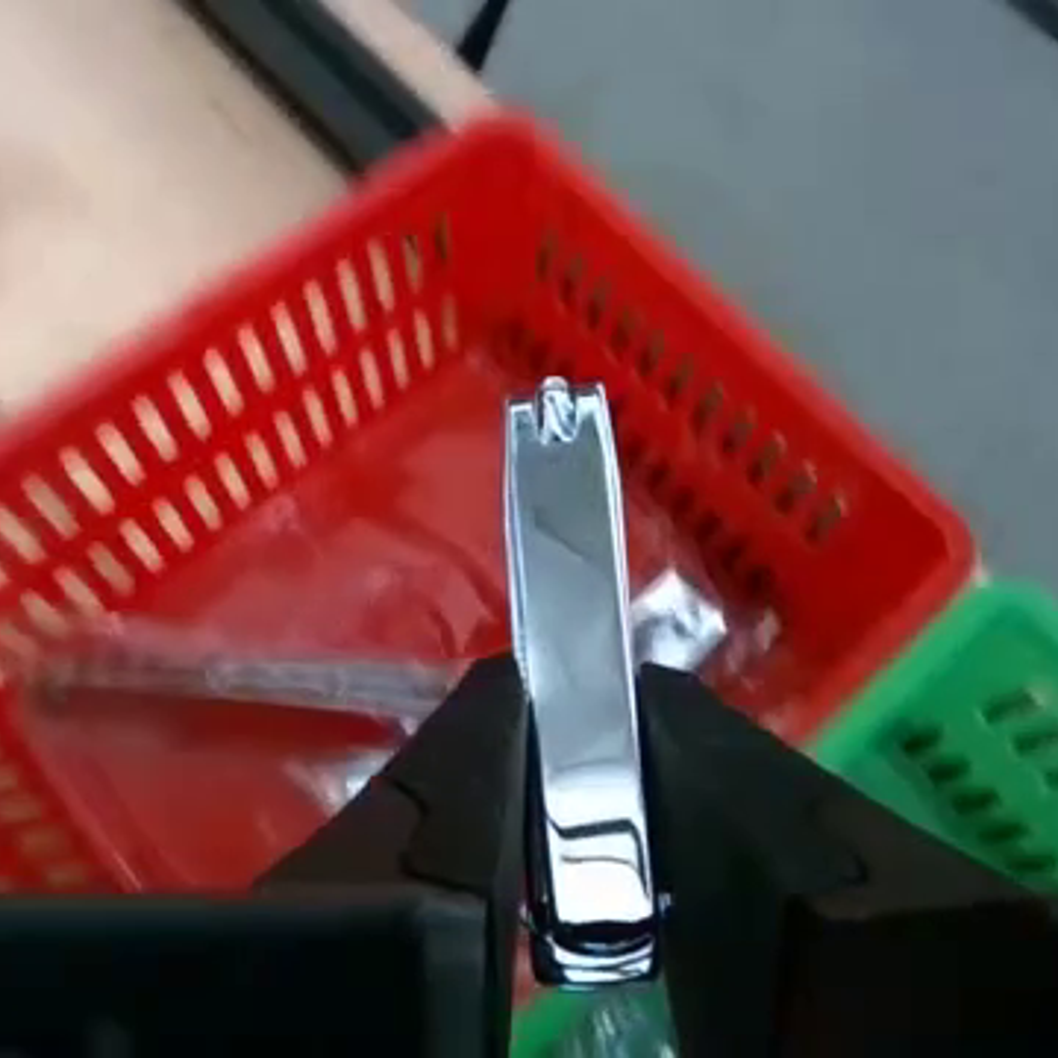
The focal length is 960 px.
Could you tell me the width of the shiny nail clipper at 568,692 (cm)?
1.1 centimeters
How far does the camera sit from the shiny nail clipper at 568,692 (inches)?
3.8 inches
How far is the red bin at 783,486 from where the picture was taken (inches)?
6.6 inches
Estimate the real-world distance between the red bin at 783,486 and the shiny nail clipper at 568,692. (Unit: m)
0.087 meters
